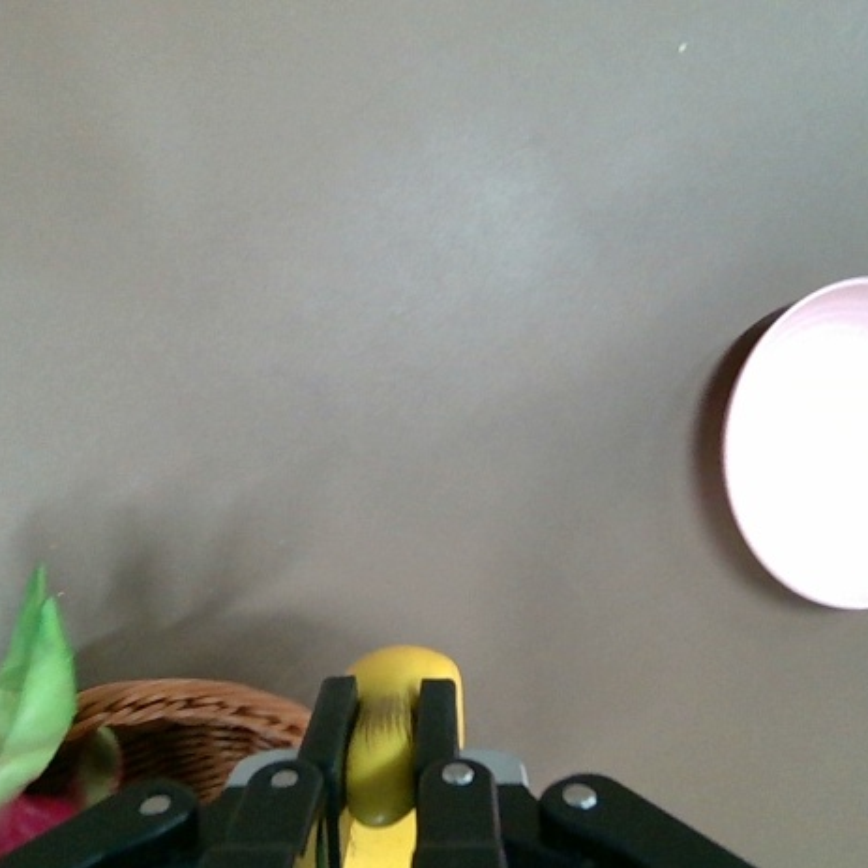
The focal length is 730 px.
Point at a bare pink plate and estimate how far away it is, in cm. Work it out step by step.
Location: (865, 441)
Opposite edges: (864, 278), (864, 608)
Size in pixels = 608 - 278 = 330 px
Physical size ~ 20.0 cm
Distance from the camera = focal length * physical size / size in pixels = 730 * 20.0 / 330 = 44.2 cm
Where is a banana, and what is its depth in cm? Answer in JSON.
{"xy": [394, 670], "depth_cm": 16.6}
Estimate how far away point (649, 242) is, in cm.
41.8
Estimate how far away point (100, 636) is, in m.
0.366
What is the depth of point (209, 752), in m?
0.364
